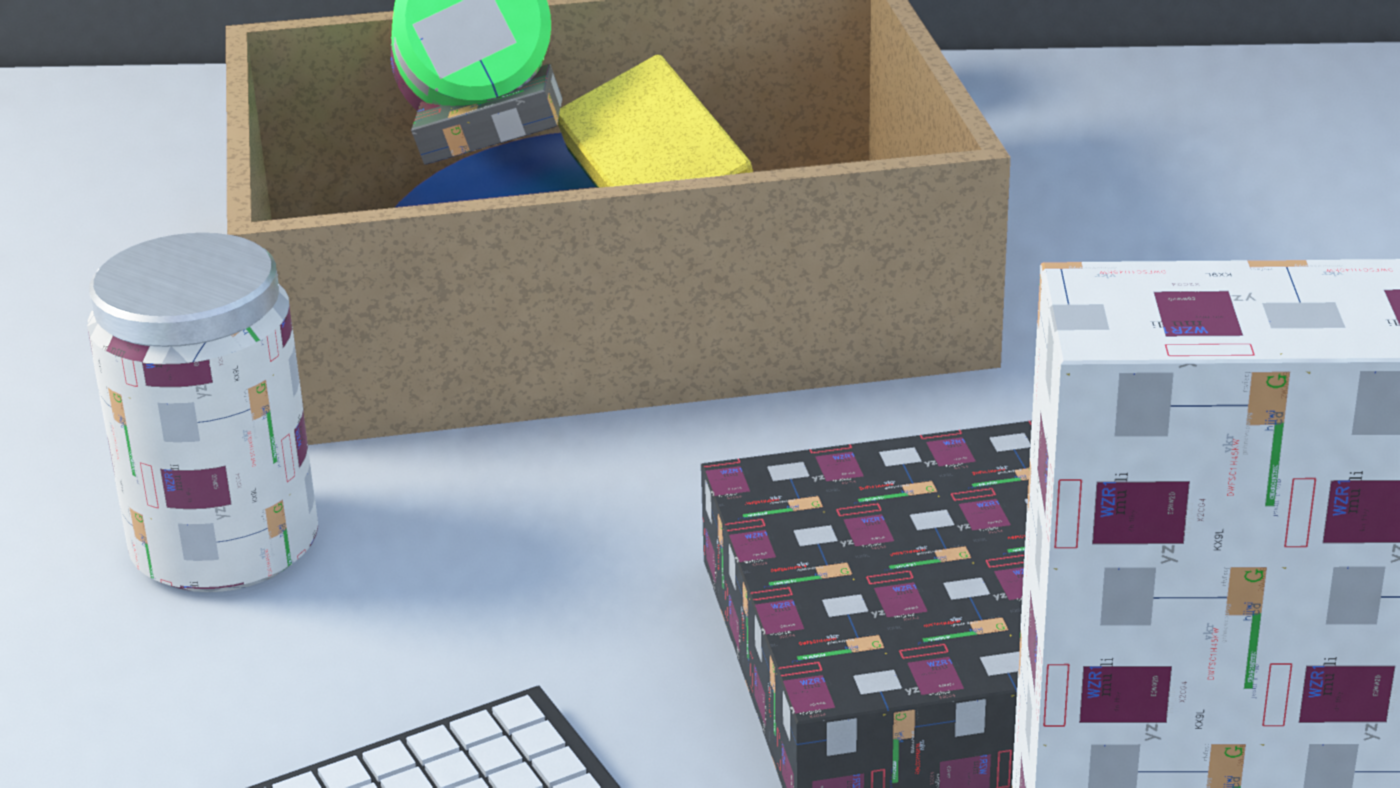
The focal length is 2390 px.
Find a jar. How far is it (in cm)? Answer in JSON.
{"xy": [203, 410], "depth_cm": 102.7}
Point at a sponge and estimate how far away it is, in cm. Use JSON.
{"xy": [647, 131], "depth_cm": 125.0}
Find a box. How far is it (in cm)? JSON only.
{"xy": [487, 119], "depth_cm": 124.6}
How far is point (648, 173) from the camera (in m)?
1.232
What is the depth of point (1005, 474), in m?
1.049
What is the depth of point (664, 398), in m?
1.209
